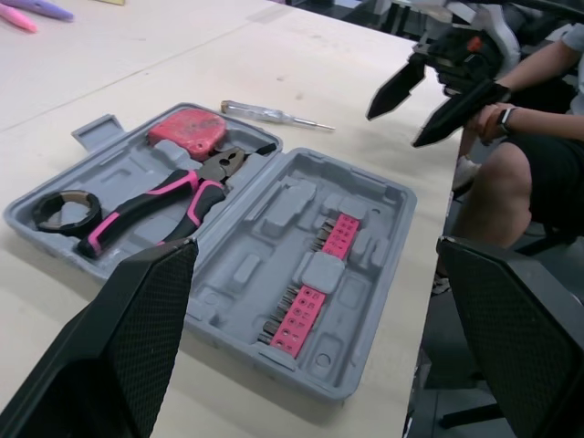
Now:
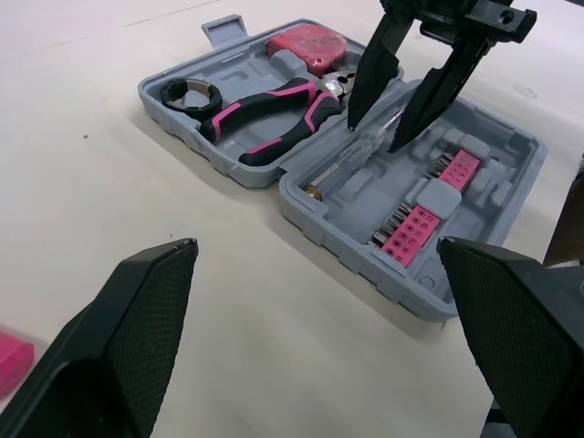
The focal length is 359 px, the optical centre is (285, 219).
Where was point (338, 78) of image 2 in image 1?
[220, 162]
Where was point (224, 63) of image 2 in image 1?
[103, 165]
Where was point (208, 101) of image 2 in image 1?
[87, 212]
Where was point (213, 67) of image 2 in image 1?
[90, 172]
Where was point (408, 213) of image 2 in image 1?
[296, 295]
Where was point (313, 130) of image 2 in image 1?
[198, 224]
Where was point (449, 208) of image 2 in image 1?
[333, 281]
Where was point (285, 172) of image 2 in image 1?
hidden
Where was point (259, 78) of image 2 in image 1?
[142, 174]
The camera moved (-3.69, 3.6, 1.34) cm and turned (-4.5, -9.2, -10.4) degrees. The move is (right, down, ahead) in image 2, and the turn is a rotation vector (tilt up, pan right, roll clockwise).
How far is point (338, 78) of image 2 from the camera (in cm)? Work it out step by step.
Match in image 1: (220, 162)
Lens distortion: small
With the camera's turn undone = (220, 162) rotated by (4.5, 9.2, 10.4) degrees = (291, 128)
Shift in y = 128 - 78 = 50 px
Pixels from centre = 128 - 219 = -91 px
Depth = (focal length * move down - pixels from centre * move ahead) / shift = (359 * 3.6 - (-91) * 1.34) / 50 = (1292.4 - (-121.94)) / 50 = 1414.34 / 50 = 28.3 cm
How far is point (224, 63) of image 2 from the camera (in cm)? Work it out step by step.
Match in image 1: (103, 165)
Lens distortion: small
With the camera's turn undone = (103, 165) rotated by (4.5, 9.2, 10.4) degrees = (182, 114)
Shift in y = 114 - 63 = 51 px
Pixels from centre = 114 - 219 = -105 px
Depth = (focal length * move down - pixels from centre * move ahead) / shift = (359 * 3.6 - (-105) * 1.34) / 51 = (1292.4 - (-140.7)) / 51 = 1433.1 / 51 = 28.1 cm
